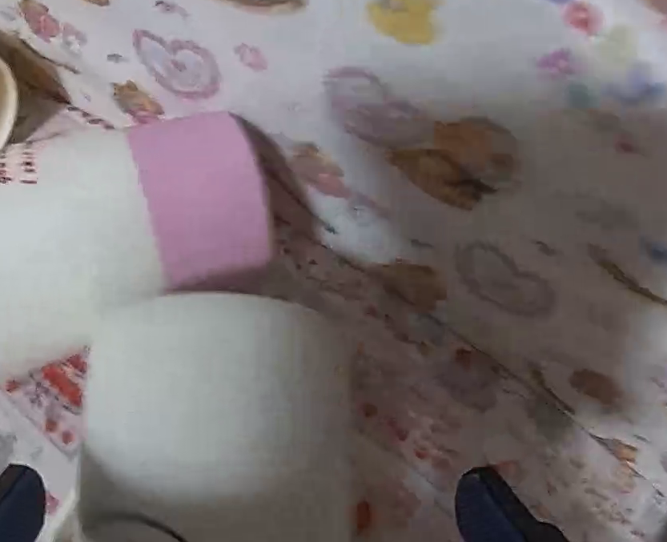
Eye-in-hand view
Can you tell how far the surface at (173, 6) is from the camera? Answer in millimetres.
124 mm.
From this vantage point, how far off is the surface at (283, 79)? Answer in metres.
0.133 m.
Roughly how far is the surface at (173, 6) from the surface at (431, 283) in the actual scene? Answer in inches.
5.1 in.
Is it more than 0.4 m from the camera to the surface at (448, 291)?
No.
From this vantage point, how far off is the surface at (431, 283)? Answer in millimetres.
183 mm.
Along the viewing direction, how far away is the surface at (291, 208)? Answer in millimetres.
193 mm.
